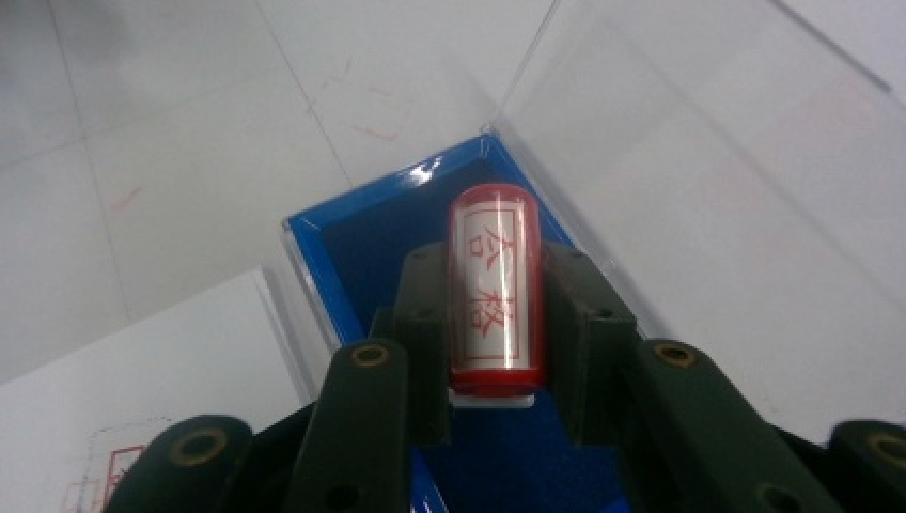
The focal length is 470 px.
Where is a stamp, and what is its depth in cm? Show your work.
Position in the image: (492, 289)
Opposite edges: (496, 184), (496, 402)
Size in pixels = 402 - 184 = 218 px
Physical size ≈ 4.6 cm
Distance from the camera = focal length * physical size / size in pixels = 470 * 4.6 / 218 = 9.9 cm
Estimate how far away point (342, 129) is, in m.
0.198
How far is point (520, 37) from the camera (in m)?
0.220
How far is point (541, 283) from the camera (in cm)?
9.7
